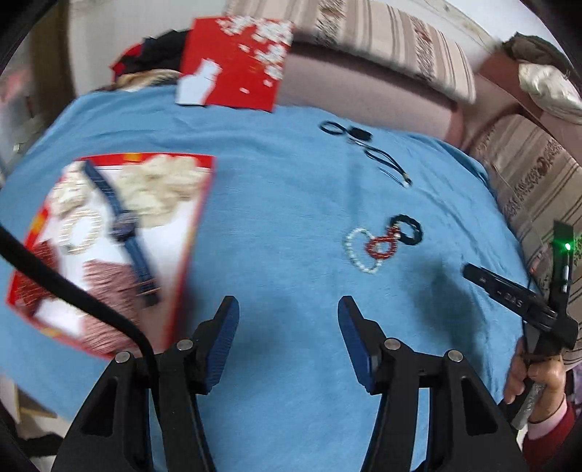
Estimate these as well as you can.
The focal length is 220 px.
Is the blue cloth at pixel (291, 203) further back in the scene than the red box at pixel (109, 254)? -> yes
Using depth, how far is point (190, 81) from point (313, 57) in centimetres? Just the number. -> 30.9
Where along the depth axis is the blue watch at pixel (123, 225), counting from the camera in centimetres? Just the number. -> 20.1
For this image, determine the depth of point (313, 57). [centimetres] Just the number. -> 42.3
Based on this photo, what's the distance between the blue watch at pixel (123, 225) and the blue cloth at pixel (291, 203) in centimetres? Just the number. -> 21.1
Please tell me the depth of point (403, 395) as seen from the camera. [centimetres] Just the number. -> 4.8
